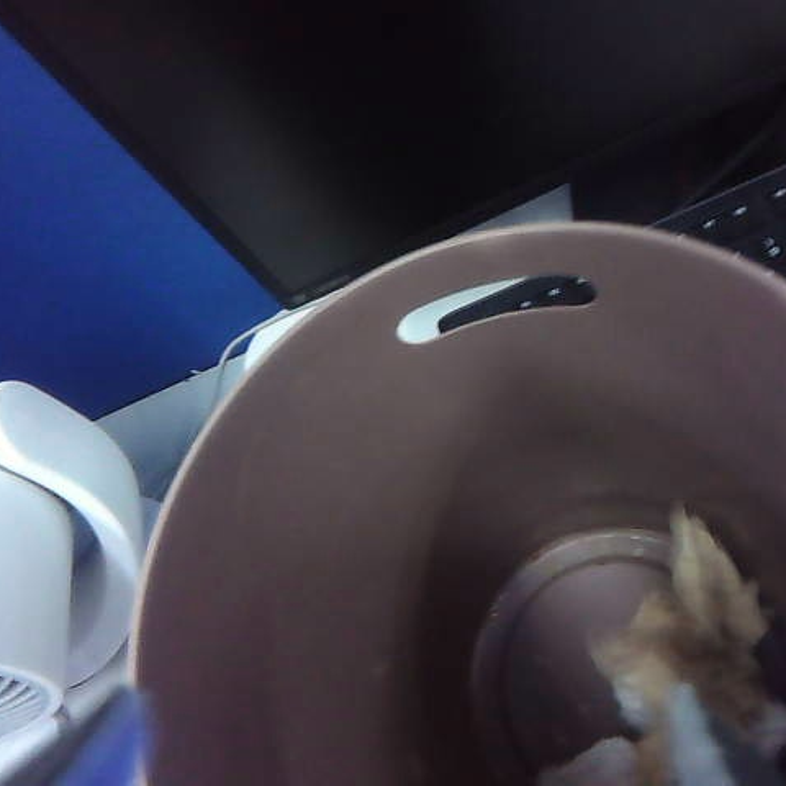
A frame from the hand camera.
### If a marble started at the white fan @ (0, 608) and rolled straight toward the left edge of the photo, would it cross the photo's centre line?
no

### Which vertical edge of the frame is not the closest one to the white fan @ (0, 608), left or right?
right

